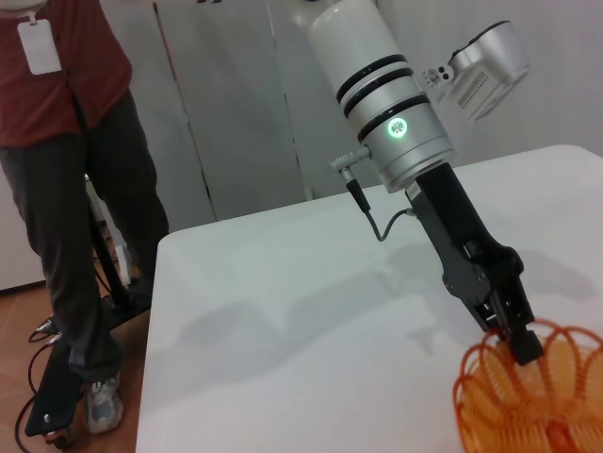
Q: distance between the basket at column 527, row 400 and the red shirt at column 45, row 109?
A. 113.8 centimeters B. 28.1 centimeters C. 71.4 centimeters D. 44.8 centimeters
A
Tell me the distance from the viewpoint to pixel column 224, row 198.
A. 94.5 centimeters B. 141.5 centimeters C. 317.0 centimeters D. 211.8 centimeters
D
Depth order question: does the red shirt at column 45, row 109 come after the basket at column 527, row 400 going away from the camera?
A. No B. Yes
B
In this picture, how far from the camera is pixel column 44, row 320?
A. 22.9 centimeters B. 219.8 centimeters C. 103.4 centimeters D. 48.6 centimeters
B
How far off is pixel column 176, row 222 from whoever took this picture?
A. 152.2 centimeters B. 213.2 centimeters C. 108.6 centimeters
B
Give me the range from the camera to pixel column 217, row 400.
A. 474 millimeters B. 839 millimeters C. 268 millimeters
A
